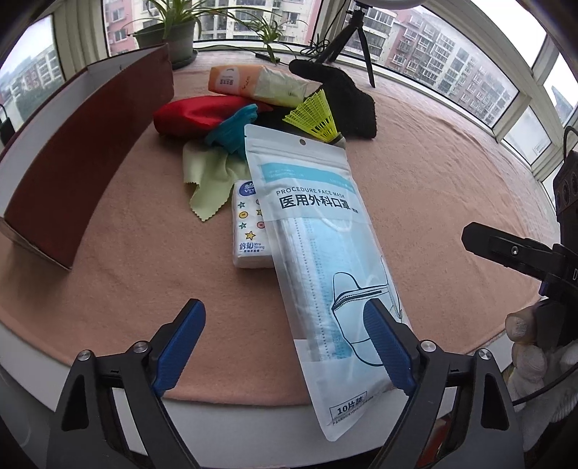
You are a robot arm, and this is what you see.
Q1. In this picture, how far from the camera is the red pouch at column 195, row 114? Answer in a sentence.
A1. Along the camera's viewing axis, the red pouch at column 195, row 114 is 18.1 cm out.

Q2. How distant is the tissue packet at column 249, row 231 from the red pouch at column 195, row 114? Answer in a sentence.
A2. The vector from the red pouch at column 195, row 114 to the tissue packet at column 249, row 231 has a length of 13.5 cm.

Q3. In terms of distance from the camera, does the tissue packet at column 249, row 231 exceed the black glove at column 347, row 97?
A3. no

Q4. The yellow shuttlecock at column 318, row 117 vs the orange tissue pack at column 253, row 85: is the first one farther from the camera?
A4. yes

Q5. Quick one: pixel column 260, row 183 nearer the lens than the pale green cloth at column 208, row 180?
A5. yes

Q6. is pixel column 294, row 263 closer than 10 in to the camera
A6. yes

